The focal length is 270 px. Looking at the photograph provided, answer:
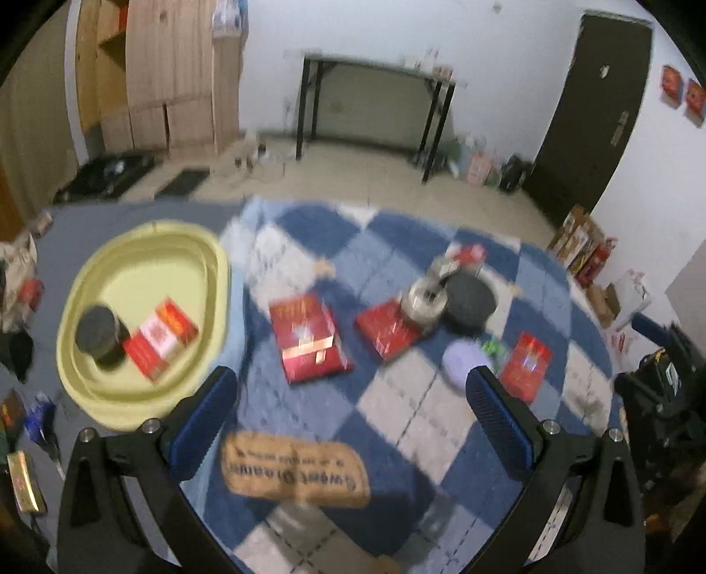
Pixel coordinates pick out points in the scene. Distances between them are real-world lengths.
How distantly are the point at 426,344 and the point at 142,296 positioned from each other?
0.37 metres

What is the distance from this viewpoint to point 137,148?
4.304ft

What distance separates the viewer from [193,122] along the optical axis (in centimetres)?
129.7

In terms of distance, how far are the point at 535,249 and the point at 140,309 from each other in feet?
2.23

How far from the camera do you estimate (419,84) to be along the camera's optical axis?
148.4 cm

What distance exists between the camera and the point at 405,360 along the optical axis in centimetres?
28.8

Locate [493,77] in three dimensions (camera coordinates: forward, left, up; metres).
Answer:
(1.307, -1.049, 1.527)

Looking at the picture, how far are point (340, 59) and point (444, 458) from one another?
1.63 m

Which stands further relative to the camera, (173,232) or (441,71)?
(441,71)

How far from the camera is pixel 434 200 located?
60.48 inches

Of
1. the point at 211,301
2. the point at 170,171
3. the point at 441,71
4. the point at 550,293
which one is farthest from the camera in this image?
the point at 170,171

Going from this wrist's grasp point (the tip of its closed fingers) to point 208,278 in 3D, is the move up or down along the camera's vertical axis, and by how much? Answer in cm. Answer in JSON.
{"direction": "up", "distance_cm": 4.8}

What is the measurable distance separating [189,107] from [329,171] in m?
1.03

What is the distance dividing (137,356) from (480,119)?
2.30 meters

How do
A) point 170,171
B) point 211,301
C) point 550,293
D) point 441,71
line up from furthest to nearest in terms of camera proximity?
point 170,171
point 441,71
point 550,293
point 211,301

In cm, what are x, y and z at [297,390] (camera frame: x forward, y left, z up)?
(25.5, 5.0, -10.0)

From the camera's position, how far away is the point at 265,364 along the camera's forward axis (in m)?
0.27

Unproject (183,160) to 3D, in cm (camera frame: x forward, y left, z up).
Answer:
(149.1, 114.0, 89.6)

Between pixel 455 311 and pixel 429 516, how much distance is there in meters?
0.22

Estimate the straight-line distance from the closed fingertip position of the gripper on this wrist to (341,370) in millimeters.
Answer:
144

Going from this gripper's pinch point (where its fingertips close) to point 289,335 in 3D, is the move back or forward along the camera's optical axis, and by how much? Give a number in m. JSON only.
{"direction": "forward", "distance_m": 0.137}

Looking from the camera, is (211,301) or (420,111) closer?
(211,301)

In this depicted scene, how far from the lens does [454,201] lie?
5.182 feet

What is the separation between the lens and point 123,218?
37.0 centimetres

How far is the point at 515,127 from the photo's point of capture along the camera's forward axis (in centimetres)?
157.6

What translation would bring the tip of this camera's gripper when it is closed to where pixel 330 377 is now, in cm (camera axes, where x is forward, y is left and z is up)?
(13.7, 1.7, -5.4)

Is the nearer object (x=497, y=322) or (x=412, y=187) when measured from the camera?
(x=497, y=322)
